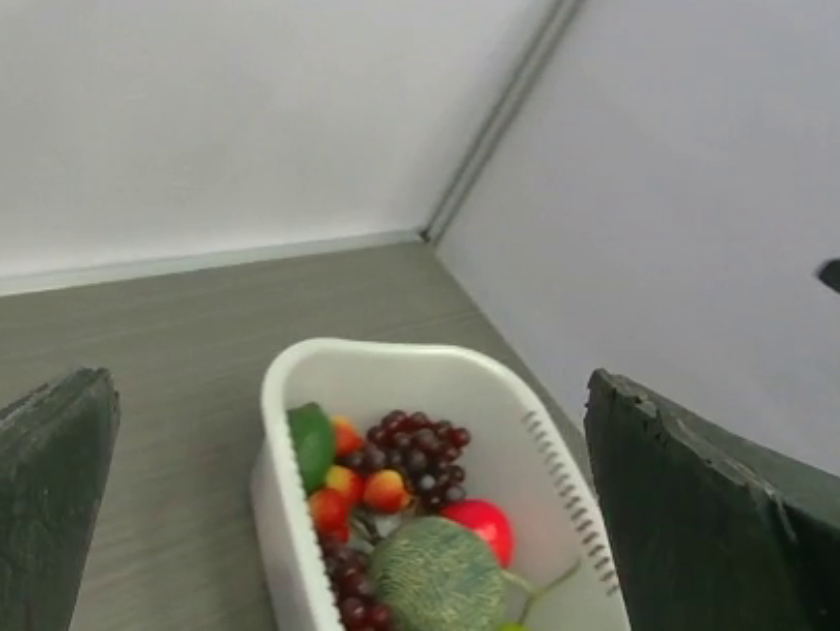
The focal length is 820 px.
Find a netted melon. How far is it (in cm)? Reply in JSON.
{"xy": [439, 580], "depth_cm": 63.2}
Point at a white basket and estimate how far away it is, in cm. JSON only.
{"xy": [518, 462], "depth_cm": 78.4}
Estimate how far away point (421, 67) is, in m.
0.972
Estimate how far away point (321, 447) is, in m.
0.712
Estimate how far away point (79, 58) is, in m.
0.716
